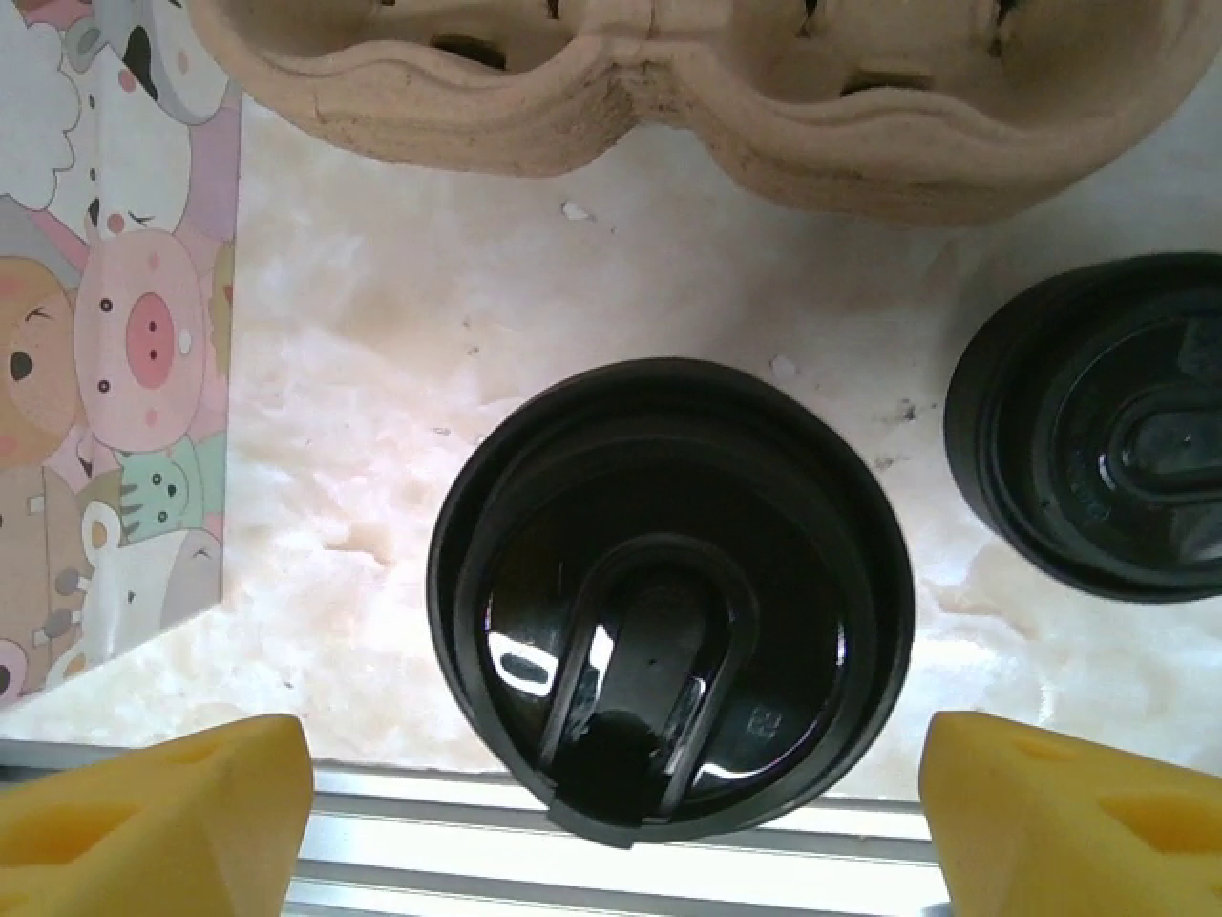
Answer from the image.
Q1. To drag the black lid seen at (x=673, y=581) away from the brown pulp cup carrier, should I pull it rightward in the picture?
A1. No

Q2. If you extend the line from the brown pulp cup carrier through the black lid beyond the black lid, does it keep heading left or right horizontally?
A2. Left

Q3. Rejecting the object shown lower in the frame, which of the black lid or the brown pulp cup carrier would be chosen?
A3. The brown pulp cup carrier

